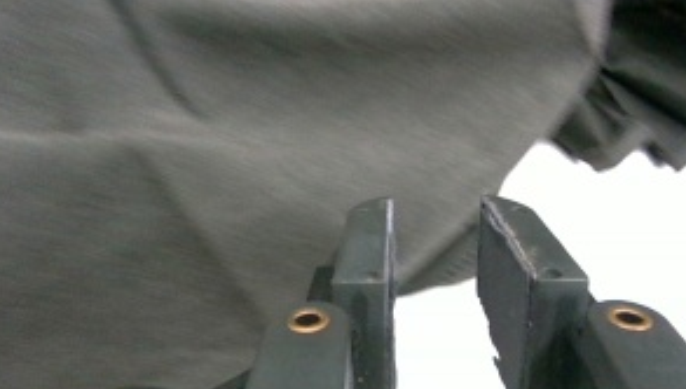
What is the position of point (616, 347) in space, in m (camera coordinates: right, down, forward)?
(0.035, 0.020, 0.061)

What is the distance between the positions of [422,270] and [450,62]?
94 mm

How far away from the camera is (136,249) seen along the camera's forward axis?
0.582ft

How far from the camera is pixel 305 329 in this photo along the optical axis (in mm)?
71

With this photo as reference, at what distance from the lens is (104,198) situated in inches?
6.91

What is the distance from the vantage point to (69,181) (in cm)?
17.2

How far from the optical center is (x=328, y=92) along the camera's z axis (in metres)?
0.218

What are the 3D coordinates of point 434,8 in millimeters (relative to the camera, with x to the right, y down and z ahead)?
(40, -80, 218)

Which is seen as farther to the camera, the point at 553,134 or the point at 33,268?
the point at 553,134

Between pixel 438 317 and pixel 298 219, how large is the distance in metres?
0.069

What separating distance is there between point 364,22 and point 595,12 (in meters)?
0.109

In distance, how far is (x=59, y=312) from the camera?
0.539 ft

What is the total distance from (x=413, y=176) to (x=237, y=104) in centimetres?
7.7

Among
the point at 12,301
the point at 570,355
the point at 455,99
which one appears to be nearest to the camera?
the point at 570,355

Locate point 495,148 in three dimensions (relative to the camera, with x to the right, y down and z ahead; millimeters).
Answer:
(69, -21, 225)

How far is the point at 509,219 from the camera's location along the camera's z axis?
3.61 inches

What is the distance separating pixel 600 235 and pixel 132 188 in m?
0.209

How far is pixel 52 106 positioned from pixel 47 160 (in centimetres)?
2.4

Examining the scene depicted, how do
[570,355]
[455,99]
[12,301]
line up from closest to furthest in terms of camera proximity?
[570,355] → [12,301] → [455,99]

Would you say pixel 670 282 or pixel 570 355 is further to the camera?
pixel 670 282

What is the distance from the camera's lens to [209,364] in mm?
178

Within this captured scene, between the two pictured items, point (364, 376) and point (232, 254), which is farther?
point (232, 254)

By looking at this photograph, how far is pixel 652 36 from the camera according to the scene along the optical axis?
0.257m
